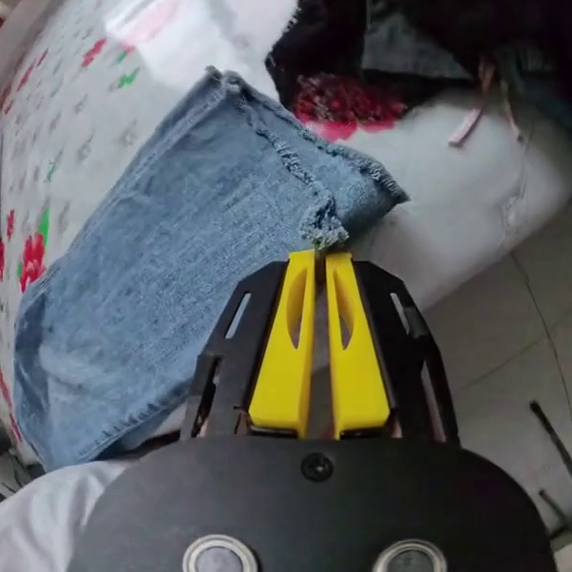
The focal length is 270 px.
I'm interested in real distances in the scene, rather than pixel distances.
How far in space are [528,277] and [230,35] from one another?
1282mm

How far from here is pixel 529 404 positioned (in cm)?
83.8

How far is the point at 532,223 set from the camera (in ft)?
0.631

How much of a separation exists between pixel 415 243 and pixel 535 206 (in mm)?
142

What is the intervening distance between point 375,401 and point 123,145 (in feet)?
1.442

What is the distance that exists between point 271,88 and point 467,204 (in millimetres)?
241

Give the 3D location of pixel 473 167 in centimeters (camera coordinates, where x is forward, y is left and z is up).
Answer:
(19.0, -17.1, 10.6)

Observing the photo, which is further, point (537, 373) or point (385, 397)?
point (537, 373)

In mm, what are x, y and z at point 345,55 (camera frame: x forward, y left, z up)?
(211, -58, 241)

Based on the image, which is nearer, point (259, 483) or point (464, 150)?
point (259, 483)

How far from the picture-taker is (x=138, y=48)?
1.061 feet

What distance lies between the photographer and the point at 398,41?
0.588ft

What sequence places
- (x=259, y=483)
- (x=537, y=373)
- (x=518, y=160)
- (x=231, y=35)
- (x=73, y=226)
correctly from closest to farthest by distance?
(x=259, y=483) → (x=518, y=160) → (x=231, y=35) → (x=73, y=226) → (x=537, y=373)

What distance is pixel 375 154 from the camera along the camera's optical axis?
0.215 metres

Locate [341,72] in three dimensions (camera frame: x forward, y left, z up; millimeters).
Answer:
(218, -54, 220)

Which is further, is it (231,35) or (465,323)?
(465,323)

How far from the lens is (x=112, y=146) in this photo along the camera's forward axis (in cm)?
33.4

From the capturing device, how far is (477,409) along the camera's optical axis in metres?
0.925

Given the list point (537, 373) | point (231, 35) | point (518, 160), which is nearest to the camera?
point (518, 160)

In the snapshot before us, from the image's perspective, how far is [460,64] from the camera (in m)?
0.160

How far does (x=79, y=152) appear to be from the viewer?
0.370 meters

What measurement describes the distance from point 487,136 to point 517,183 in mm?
54

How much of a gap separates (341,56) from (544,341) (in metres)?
1.325
